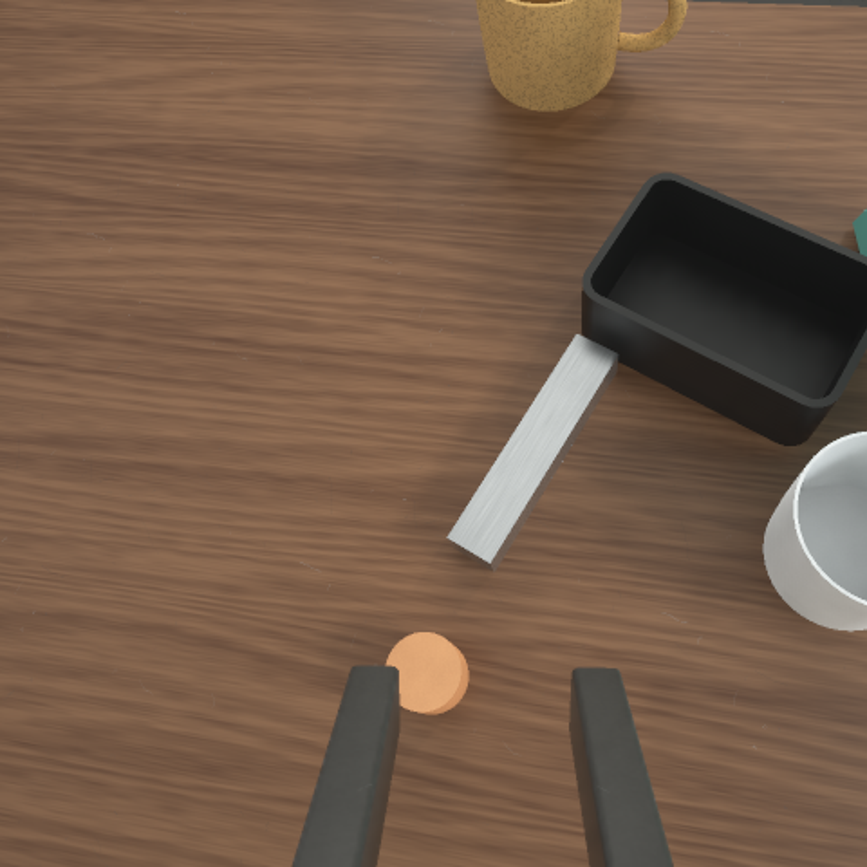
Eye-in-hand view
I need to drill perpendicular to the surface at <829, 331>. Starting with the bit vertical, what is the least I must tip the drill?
About 0 deg
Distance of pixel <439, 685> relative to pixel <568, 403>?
About 148 millimeters
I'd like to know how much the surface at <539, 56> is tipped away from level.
About 89 deg
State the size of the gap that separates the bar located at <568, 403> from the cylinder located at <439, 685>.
About 40 millimeters
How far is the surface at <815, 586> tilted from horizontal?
About 90 deg
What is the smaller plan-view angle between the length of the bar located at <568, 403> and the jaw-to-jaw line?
About 59 deg
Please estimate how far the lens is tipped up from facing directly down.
About 23 deg
